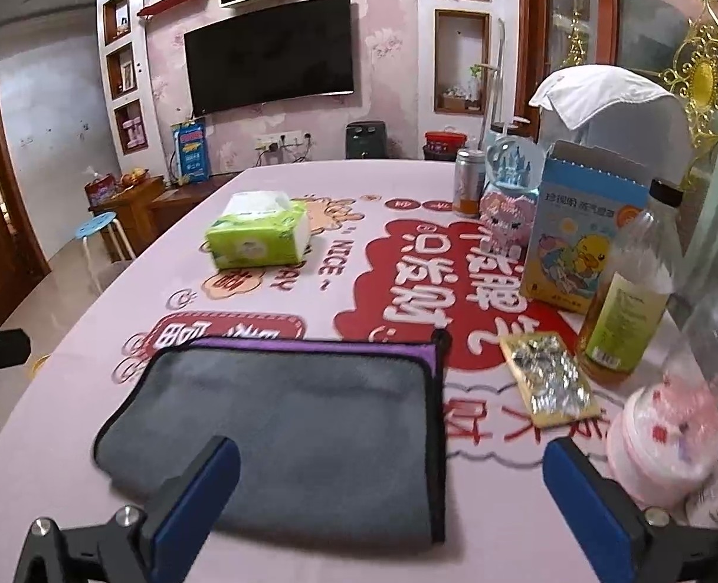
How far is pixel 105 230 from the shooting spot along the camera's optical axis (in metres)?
2.19

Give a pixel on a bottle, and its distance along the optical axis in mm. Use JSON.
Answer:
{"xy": [626, 306], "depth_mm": 243}

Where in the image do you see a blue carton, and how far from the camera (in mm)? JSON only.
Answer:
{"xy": [584, 235], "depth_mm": 330}

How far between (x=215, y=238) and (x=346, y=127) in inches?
66.34

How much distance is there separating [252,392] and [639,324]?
35.2cm

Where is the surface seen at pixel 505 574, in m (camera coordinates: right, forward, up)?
(0.095, 0.172, -0.188)

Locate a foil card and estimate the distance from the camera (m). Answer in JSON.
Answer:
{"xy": [549, 382], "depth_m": 0.293}

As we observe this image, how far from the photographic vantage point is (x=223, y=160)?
2337 mm

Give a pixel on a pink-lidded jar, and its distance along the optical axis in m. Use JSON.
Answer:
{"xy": [685, 430], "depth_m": 0.175}

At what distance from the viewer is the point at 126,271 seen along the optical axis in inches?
22.13

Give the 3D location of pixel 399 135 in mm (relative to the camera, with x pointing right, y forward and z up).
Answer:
(224, 2015, 942)

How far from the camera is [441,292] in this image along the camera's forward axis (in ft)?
1.42

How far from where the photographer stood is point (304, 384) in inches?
12.44

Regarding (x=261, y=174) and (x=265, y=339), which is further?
(x=261, y=174)

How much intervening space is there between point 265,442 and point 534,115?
5.024ft

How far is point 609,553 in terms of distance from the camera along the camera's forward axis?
5.2cm

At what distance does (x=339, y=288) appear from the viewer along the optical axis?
452mm

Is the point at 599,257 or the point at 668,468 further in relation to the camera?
the point at 599,257

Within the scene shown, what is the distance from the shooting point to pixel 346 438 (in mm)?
263

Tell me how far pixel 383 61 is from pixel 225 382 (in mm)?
2072
